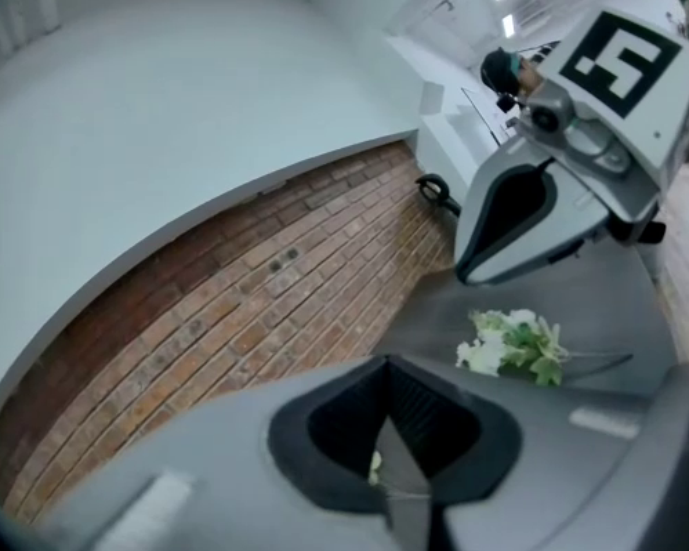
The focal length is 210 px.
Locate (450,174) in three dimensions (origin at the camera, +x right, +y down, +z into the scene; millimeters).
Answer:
(644, -618, 1082)

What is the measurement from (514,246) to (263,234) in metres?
0.67

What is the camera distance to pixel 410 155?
1.15 m

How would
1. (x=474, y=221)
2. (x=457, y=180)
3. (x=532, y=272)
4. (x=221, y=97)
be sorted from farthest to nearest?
1. (x=457, y=180)
2. (x=221, y=97)
3. (x=532, y=272)
4. (x=474, y=221)

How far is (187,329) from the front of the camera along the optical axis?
1.657ft

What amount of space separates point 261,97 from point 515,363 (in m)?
1.04

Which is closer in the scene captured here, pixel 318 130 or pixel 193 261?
pixel 193 261

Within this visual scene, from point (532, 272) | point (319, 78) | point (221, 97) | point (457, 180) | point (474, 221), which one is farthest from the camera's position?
point (457, 180)

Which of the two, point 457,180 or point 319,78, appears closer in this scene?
point 319,78

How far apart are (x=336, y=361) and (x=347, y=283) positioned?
0.893 ft

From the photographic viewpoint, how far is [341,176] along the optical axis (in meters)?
0.85

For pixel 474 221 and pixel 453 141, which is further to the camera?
pixel 453 141

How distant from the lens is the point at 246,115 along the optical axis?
0.54 meters

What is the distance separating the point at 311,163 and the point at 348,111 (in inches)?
14.61

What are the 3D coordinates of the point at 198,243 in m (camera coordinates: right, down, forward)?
(-0.427, -0.083, 0.552)

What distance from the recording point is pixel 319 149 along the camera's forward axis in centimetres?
65.1

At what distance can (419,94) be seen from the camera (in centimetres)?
88.2

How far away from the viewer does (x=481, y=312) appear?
1.641ft

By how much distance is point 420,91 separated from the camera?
0.87 m

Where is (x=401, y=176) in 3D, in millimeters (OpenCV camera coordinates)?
(308, -557, 1052)

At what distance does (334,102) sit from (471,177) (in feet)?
3.17

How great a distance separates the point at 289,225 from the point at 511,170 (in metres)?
0.68

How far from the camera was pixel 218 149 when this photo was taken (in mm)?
488
